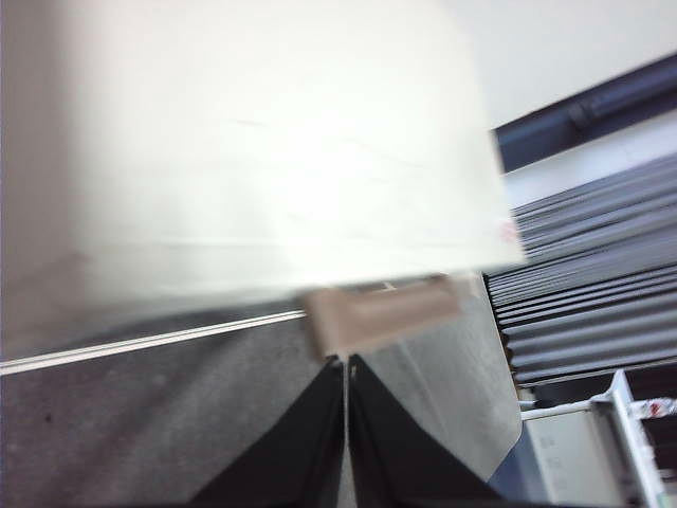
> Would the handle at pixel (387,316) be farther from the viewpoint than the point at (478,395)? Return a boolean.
false
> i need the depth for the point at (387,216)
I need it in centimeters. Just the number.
19.7
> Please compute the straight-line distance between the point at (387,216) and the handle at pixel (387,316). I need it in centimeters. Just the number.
4.3
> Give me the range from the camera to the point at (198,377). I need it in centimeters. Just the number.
33.9
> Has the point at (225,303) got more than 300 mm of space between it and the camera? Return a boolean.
false
